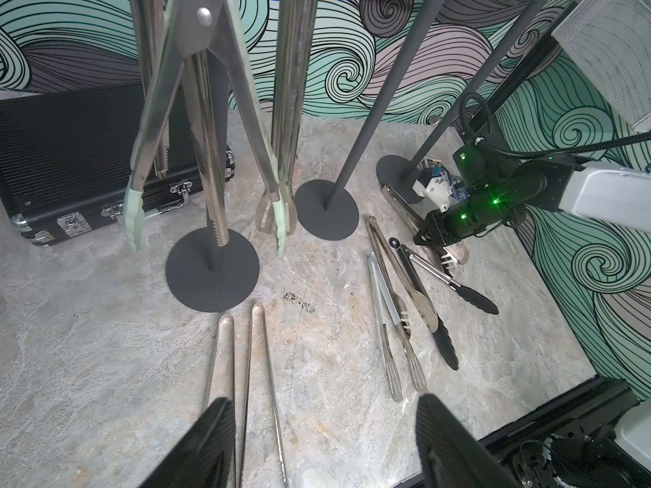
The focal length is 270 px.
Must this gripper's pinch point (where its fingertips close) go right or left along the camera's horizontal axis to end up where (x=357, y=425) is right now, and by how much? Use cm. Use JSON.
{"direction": "right", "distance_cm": 4.7}

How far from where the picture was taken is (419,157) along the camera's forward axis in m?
0.635

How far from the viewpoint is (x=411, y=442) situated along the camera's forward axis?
1.368ft

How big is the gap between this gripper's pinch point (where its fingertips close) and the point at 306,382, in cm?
34.8

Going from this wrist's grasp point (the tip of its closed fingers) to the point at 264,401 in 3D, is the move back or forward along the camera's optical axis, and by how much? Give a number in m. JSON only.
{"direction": "forward", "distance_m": 0.288}

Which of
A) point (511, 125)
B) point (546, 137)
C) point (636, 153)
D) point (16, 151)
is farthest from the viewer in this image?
point (511, 125)

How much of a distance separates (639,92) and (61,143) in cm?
97.3

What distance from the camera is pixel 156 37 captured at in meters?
0.154

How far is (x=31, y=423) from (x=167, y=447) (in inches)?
5.89

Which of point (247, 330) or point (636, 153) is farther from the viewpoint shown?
point (636, 153)

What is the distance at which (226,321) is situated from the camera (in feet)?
1.356

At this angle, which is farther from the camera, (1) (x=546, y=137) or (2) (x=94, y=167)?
(1) (x=546, y=137)

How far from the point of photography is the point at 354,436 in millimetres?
397

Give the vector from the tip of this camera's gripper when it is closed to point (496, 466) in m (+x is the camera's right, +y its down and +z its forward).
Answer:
(0.040, -0.004, -0.032)

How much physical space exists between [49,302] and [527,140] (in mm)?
1067

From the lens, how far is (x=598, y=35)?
1.798 feet

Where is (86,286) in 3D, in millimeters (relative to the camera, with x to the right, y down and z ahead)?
(-334, 56, 382)

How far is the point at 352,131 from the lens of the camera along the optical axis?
726mm

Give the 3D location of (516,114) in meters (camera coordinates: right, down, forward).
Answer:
(0.541, -0.345, 0.782)

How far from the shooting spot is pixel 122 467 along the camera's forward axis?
313 mm

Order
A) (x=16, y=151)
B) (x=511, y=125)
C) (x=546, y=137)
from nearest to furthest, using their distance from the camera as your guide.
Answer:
(x=16, y=151) → (x=546, y=137) → (x=511, y=125)

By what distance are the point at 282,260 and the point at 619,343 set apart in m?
0.784

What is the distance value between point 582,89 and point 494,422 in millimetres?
723

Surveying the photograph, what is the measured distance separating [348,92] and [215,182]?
1.879 feet

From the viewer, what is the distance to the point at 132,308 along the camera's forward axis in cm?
38.8

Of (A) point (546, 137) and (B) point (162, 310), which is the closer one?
(B) point (162, 310)

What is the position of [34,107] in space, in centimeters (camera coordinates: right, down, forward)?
(-44.2, -19.4, 41.7)
